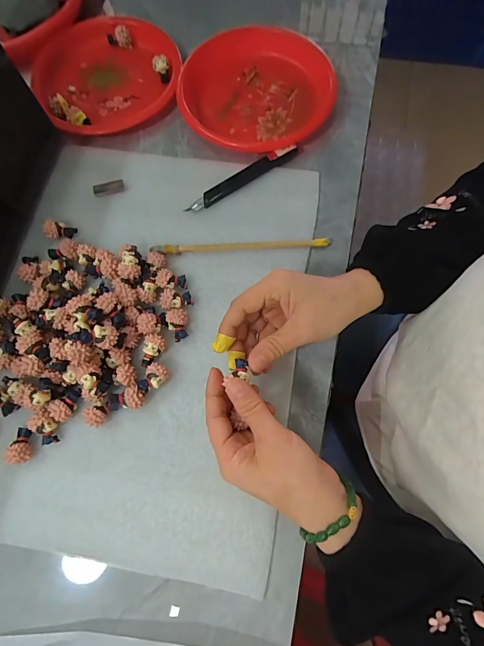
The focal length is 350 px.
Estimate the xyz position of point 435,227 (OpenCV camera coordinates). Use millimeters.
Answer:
(168, -83, 303)

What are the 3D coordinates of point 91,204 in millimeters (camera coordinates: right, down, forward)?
(-165, -131, 384)

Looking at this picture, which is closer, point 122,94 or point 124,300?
point 124,300

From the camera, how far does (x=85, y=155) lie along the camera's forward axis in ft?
1.337

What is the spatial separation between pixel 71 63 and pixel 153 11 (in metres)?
0.145

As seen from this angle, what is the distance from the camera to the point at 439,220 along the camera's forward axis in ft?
1.002

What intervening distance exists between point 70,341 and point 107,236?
133 millimetres

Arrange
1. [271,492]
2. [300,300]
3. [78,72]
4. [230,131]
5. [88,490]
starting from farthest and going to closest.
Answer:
[78,72]
[230,131]
[88,490]
[300,300]
[271,492]

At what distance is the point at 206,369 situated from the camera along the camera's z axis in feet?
1.070

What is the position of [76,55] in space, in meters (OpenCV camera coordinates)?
(-0.215, -0.348, 0.453)

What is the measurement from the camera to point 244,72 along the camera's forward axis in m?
0.436

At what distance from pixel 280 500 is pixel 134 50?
1.835ft

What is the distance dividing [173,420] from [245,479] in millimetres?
101

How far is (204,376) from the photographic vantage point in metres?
0.325

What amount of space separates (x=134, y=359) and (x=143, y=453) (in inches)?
3.34

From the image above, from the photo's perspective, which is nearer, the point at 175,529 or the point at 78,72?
the point at 175,529

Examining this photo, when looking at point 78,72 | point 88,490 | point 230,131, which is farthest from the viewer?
point 78,72

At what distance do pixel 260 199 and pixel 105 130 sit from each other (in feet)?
0.696

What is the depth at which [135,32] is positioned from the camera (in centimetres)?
45.7

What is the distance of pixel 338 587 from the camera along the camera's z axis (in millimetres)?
215

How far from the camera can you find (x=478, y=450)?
0.719ft

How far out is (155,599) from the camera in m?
0.278
